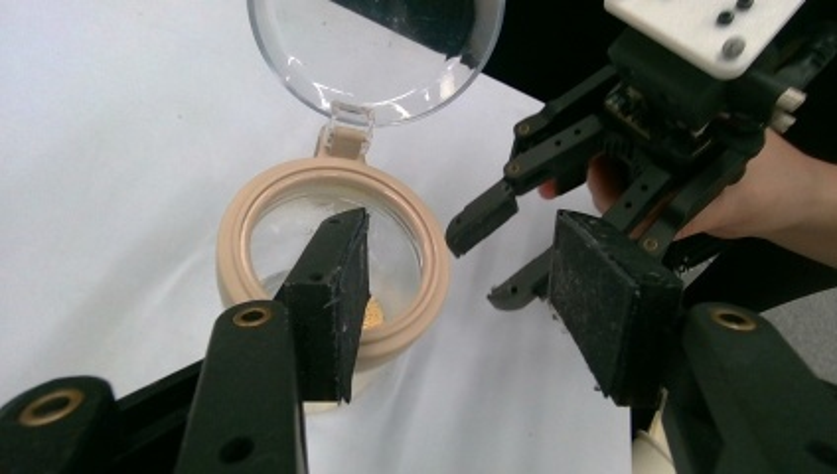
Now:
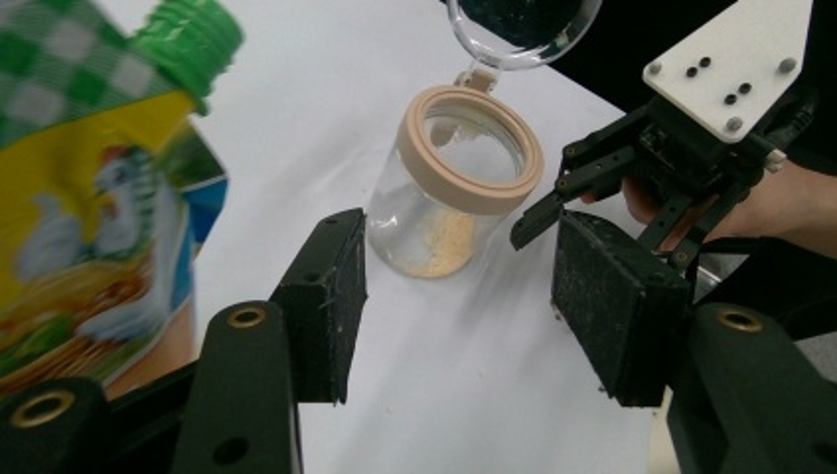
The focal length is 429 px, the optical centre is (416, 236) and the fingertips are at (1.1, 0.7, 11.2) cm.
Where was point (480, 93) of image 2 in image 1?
[349, 164]
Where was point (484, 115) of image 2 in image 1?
[360, 194]
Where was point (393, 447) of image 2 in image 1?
out of view
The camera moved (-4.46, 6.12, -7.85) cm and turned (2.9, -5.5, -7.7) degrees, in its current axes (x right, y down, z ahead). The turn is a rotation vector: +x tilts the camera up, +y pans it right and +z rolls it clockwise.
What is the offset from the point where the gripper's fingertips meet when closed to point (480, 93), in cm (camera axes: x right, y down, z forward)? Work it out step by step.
In image 1: (349, 164)
Lens distortion: small
With the camera's turn undone = (349, 164) rotated by (-2.9, 5.5, 7.7) degrees = (400, 181)
Disparity in y = 181 - 93 = 88 px
Pixels from centre = 181 - 236 = -55 px
Depth = (focal length * move down - pixels from centre * move ahead) / disparity = (429 * 6.12 - (-55) * (-7.85)) / 88 = (2625.48 - 431.75) / 88 = 2193.73 / 88 = 24.9 cm
Right of the camera = (x - centre x) * depth / focal length = (480 - 416) * 24.9 / 429 = 3.7 cm
Down from the camera = (y - centre y) * depth / focal length = (93 - 236) * 24.9 / 429 = -8.3 cm
From the fingertips = (right, down, depth) - fingertips = (3.7, -8.3, 24.9) - (1.1, 0.7, 11.2) = (2.6, -9.0, 13.7) cm
Is that point where the fingertips would close? no
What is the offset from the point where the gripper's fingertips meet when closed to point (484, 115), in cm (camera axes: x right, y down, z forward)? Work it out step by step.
In image 1: (360, 194)
Lens distortion: small
With the camera's turn undone = (360, 194) rotated by (-2.9, 5.5, 7.7) degrees = (406, 212)
Disparity in y = 212 - 115 = 97 px
Pixels from centre = 212 - 236 = -24 px
Depth = (focal length * move down - pixels from centre * move ahead) / disparity = (429 * 6.12 - (-24) * (-7.85)) / 97 = (2625.48 - 188.4) / 97 = 2437.08 / 97 = 25.1 cm
Right of the camera = (x - centre x) * depth / focal length = (484 - 416) * 25.1 / 429 = 4.0 cm
Down from the camera = (y - centre y) * depth / focal length = (115 - 236) * 25.1 / 429 = -7.1 cm
From the fingertips = (right, down, depth) - fingertips = (4.0, -7.1, 25.1) - (1.1, 0.7, 11.2) = (2.9, -7.8, 13.9) cm
Is that point where the fingertips would close? no
